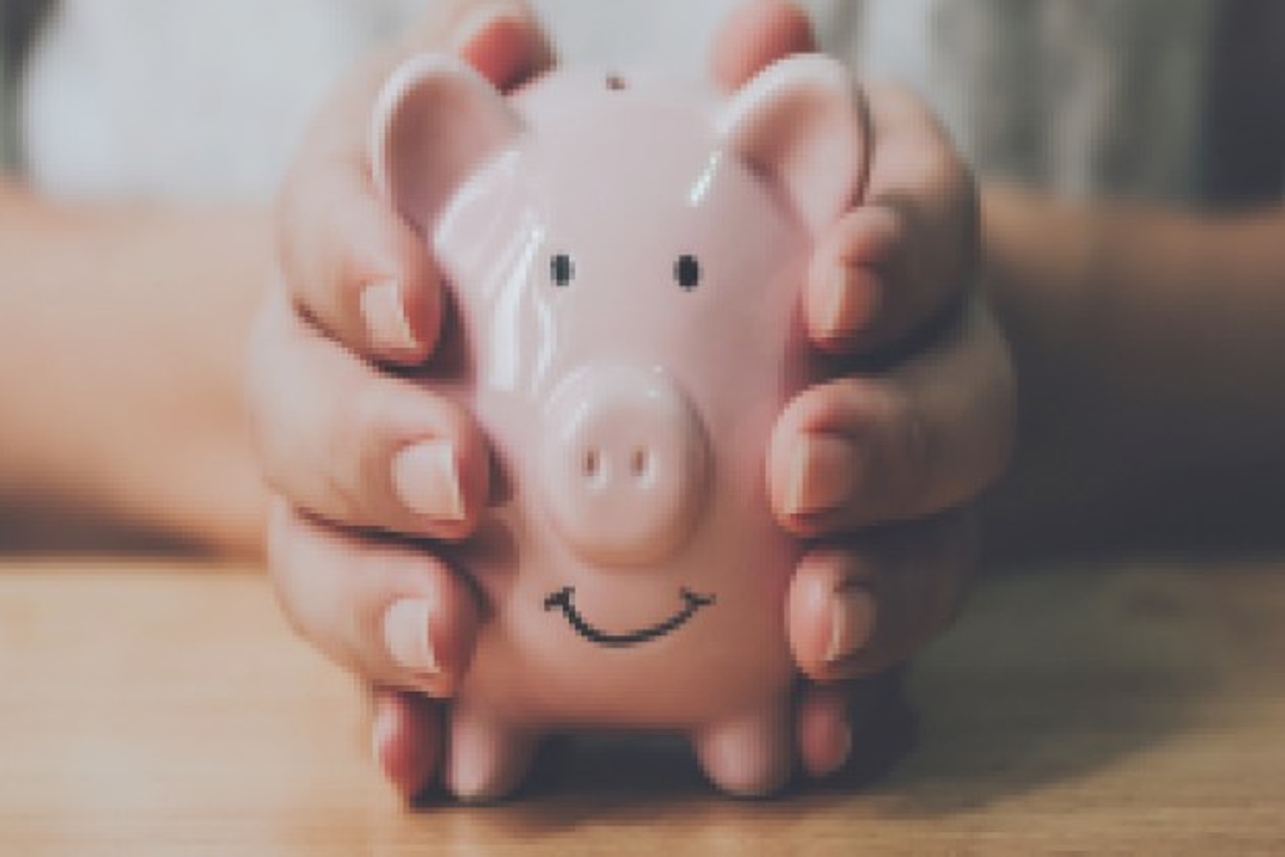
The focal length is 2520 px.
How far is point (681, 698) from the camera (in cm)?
31.7
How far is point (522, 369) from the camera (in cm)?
30.7
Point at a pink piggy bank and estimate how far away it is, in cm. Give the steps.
Pixel: (628, 388)
Edge pixels: (621, 75), (634, 723)
Size in pixels = √((634 - 621)² + (723 - 75)²) = 648 px
True size ≈ 8.0 cm
Depth = focal length × true size / size in pixels = 2520 × 8.0 / 648 = 31.1 cm
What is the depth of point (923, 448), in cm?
31.0
